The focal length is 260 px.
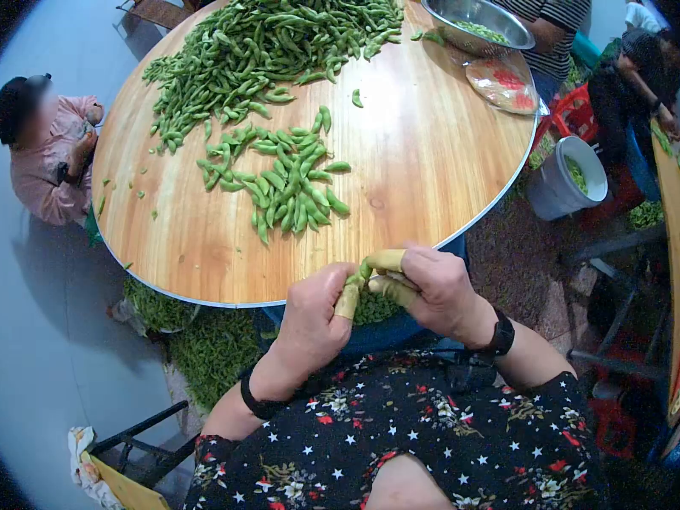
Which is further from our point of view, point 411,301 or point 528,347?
point 528,347

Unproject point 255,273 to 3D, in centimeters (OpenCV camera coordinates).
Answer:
(-11.1, 2.5, 32.9)

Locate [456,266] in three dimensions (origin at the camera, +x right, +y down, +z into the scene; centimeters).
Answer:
(9.9, 1.0, 20.6)

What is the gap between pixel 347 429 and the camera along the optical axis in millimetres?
209

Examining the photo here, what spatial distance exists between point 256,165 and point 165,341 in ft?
3.469

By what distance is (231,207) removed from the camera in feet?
1.134

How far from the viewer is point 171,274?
1.138ft

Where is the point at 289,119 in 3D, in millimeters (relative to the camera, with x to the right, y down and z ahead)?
(-80, -212, 361)

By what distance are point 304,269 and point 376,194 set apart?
133mm

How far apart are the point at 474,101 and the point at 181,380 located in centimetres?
160.4

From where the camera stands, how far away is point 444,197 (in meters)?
0.318

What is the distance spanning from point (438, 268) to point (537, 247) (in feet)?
3.873

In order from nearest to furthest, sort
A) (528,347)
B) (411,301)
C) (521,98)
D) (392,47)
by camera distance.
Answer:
(411,301)
(528,347)
(521,98)
(392,47)

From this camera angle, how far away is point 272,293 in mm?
322

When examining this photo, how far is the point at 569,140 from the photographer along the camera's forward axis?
2.247 ft

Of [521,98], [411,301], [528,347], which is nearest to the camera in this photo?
[411,301]

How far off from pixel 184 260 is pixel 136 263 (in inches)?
5.05

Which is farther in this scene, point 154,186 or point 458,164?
point 154,186

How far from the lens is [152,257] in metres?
0.356

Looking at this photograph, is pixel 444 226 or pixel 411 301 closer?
pixel 411 301

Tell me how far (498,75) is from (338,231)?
16.23 inches

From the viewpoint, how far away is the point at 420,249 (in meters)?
0.217

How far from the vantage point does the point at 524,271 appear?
0.994m
